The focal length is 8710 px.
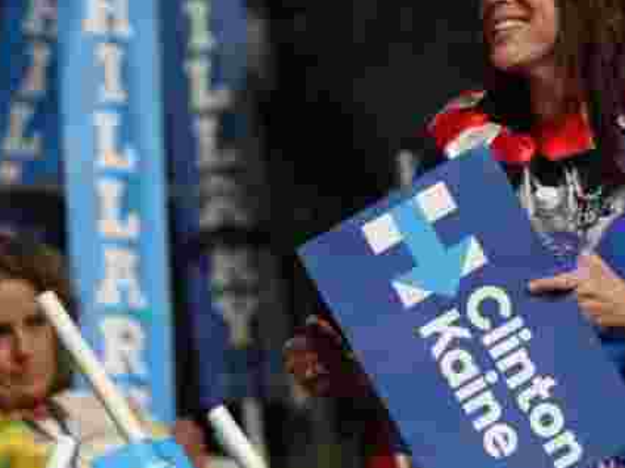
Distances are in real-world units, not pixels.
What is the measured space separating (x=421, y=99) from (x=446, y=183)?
7.41 m

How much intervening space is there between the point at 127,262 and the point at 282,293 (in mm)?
2090

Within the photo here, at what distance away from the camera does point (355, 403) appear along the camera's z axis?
15343 millimetres

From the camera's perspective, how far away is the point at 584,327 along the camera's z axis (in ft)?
48.3

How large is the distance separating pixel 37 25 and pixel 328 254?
21.9ft

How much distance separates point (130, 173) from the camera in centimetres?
2085

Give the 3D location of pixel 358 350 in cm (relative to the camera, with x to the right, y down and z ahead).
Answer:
(8, 20, 1476)

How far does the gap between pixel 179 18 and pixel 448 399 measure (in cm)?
756

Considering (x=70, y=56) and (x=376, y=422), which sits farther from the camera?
(x=70, y=56)

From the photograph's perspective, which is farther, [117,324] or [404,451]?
[117,324]

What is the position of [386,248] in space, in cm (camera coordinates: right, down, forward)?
(13, 3, 1479)

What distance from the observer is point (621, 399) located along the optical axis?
14.6m

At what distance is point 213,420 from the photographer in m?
16.1

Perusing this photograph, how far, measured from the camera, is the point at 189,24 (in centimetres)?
2229

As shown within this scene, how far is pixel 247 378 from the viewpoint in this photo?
876 inches

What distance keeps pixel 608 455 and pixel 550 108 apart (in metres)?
0.77

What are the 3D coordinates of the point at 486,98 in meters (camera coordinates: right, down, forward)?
(0.31, -0.24, 15.33)

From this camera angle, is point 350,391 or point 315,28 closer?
point 350,391

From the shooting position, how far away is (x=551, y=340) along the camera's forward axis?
14.7 meters

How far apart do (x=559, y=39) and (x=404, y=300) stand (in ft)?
1.89

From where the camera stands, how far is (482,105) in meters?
15.3
